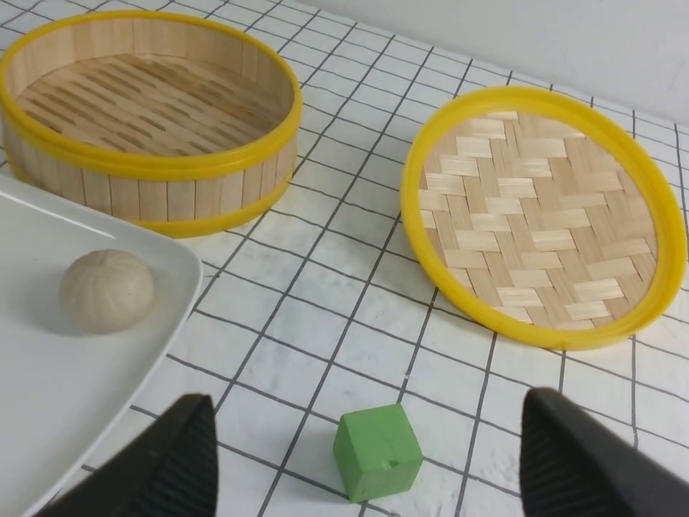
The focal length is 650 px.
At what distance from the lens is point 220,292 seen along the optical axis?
43.9cm

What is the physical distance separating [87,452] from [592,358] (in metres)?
0.33

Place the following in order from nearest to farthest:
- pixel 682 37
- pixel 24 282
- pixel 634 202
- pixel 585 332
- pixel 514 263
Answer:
1. pixel 24 282
2. pixel 585 332
3. pixel 514 263
4. pixel 634 202
5. pixel 682 37

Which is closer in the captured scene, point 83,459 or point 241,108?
point 83,459

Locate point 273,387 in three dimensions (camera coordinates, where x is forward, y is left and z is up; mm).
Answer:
(390, 43, -78)

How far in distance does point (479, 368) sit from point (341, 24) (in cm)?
52.0

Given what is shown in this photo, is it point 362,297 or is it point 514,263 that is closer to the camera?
point 362,297

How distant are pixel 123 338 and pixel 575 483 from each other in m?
0.34

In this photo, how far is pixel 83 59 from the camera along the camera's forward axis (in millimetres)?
569

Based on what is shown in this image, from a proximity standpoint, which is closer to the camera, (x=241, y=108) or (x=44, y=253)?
(x=44, y=253)

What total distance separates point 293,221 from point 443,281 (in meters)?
0.13

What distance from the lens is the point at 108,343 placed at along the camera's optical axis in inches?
15.21

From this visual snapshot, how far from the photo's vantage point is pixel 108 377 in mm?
369

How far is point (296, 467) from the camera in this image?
0.35 m

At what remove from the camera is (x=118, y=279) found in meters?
0.38

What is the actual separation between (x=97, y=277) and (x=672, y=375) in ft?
1.26

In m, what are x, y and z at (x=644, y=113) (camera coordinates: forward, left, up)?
(0.756, -0.345, 0.166)

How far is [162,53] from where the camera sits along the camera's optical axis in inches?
23.37

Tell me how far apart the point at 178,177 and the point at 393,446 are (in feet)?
0.75

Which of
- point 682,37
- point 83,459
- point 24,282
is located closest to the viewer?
point 83,459

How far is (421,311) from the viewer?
459 mm

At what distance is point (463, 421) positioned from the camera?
395 mm

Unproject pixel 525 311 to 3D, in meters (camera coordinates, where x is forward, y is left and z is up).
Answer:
(0.466, -0.129, -0.038)
